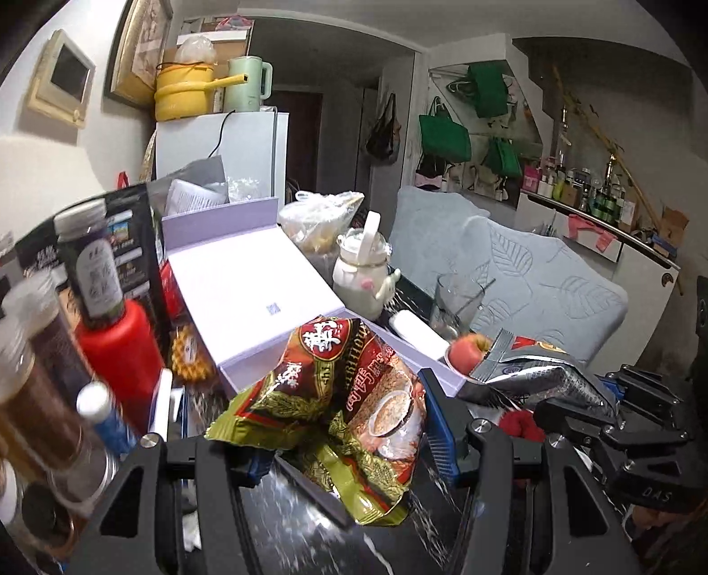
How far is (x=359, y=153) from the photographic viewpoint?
292.0 cm

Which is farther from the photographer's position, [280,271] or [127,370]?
[280,271]

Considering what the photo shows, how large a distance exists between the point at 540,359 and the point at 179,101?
1.094 meters

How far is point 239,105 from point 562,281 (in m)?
1.131

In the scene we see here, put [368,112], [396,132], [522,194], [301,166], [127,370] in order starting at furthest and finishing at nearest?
[301,166]
[368,112]
[396,132]
[522,194]
[127,370]

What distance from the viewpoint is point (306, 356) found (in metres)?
0.086

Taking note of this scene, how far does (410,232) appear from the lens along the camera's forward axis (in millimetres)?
1024

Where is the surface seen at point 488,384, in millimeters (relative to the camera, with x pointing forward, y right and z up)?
(128, 72, -51)

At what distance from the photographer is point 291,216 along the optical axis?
514mm

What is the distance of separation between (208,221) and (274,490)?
40.3 cm

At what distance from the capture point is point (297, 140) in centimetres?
338.8

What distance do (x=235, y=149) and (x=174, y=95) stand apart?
33.1 cm

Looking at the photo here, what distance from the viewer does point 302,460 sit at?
85 millimetres

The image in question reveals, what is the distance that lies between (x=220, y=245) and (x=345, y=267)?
8.51 inches

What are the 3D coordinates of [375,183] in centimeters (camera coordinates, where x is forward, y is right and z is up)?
(248.3, 20.1, 98.8)

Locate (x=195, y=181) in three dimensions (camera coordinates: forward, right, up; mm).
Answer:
(488, -336, 232)

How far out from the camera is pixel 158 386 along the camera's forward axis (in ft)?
0.687

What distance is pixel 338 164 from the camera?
3332 mm

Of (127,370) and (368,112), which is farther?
(368,112)

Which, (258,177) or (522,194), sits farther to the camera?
(522,194)

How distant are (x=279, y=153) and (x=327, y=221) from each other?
61.4 cm

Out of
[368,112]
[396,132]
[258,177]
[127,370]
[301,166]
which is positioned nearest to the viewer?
[127,370]

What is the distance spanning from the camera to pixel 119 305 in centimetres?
19.9
